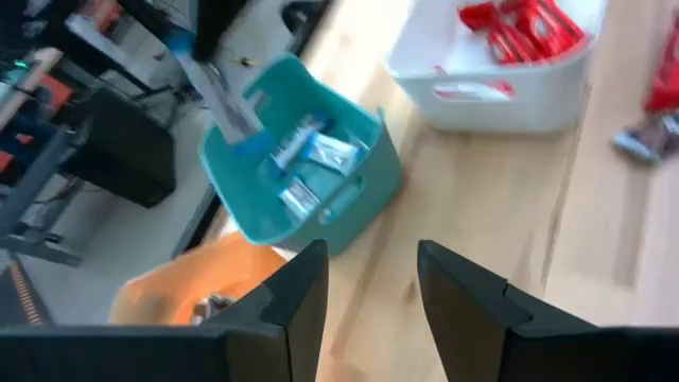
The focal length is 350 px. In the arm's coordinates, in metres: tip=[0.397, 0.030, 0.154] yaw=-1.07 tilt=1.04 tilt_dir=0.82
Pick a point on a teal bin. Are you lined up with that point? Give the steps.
Teal bin: pixel (354, 195)
Where the gripper would land if lowered straight down: (472, 345)
Error right in the picture ≈ -0.055 m
Error up in the picture ≈ 0.102 m
Picture right, in the arm's axes = (cos(yaw), sin(yaw)) = (cos(-1.07), sin(-1.07)) = (0.480, -0.877)
Picture up, in the arm's axes = (-sin(yaw), cos(yaw)) = (0.877, 0.480)
Move = error right × picture right + error up × picture up = -0.055 × (0.480, -0.877) + 0.102 × (0.877, 0.480) = (0.063, 0.097) m
Target = tip + move = (0.397, 0.030) + (0.063, 0.097) = (0.460, 0.127) m
Distance to move = √(0.063² + 0.097²) = 0.116 m
Lined up (within 0.02 m)? 0.116 ≥ 0.02, so no
